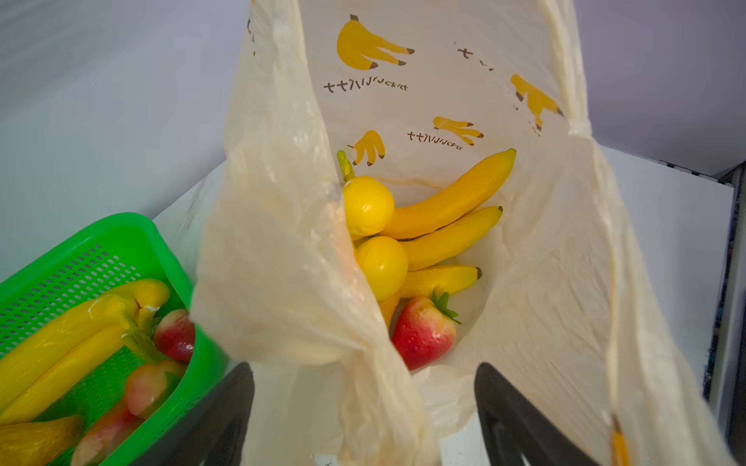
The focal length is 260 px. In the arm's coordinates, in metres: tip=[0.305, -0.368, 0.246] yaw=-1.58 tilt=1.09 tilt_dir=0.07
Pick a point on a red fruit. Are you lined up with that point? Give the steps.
Red fruit: pixel (423, 338)
Going straight down, the gripper lands at: (395, 412)
Offset right in the image ≈ 0.035 m
Offset up in the image ≈ 0.053 m
Image right, in the arm's axes = (cos(yaw), sin(yaw)) = (cos(-1.58), sin(-1.58)) = (-0.009, -1.000)
Image up, in the arm's axes = (-sin(yaw), cos(yaw)) = (1.000, -0.009)
Move = offset right × image right + offset up × image up = 0.035 × (-0.009, -1.000) + 0.053 × (1.000, -0.009) = (0.053, -0.035) m
Target = tip + move = (0.305, -0.368) + (0.053, -0.035) = (0.358, -0.403) m
Distance to move = √(0.053² + (-0.035)²) = 0.064 m
Lined up (within 0.02 m)? 0.064 ≥ 0.02, so no
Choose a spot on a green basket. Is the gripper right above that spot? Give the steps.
Green basket: pixel (115, 253)
Going straight down, the gripper lands at: (395, 412)
Offset right in the image ≈ -0.353 m
Offset up in the image ≈ 0.168 m
Image right, in the arm's axes = (cos(yaw), sin(yaw)) = (cos(-1.58), sin(-1.58)) = (-0.009, -1.000)
Image up, in the arm's axes = (-sin(yaw), cos(yaw)) = (1.000, -0.009)
Move = offset right × image right + offset up × image up = -0.353 × (-0.009, -1.000) + 0.168 × (1.000, -0.009) = (0.171, 0.351) m
Target = tip + move = (0.305, -0.368) + (0.171, 0.351) = (0.476, -0.017) m
Distance to move = √(0.171² + 0.351²) = 0.390 m
Lined up (within 0.02 m)? 0.390 ≥ 0.02, so no
